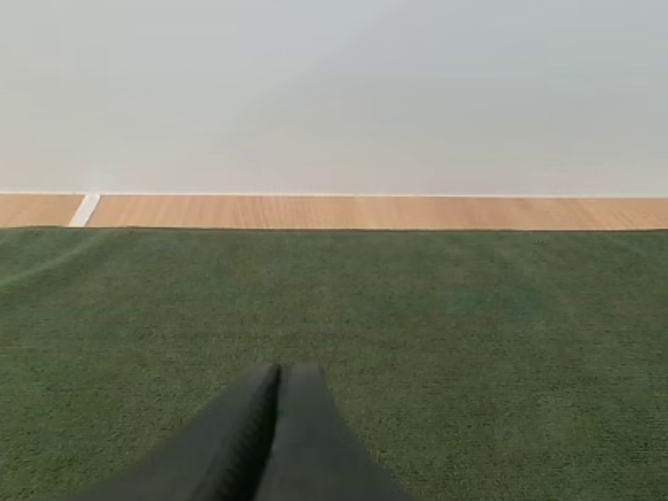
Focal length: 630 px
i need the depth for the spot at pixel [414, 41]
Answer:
Roughly 43.3 centimeters.
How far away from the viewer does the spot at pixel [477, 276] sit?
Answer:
40.1 centimeters or so.
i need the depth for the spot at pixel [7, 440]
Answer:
It's roughly 28.2 centimeters from the lens.
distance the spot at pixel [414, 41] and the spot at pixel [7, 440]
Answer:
34.2 centimeters
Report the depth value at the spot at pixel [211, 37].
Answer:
I'd estimate 42.7 centimeters.
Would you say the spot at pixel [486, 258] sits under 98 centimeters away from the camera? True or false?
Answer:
True
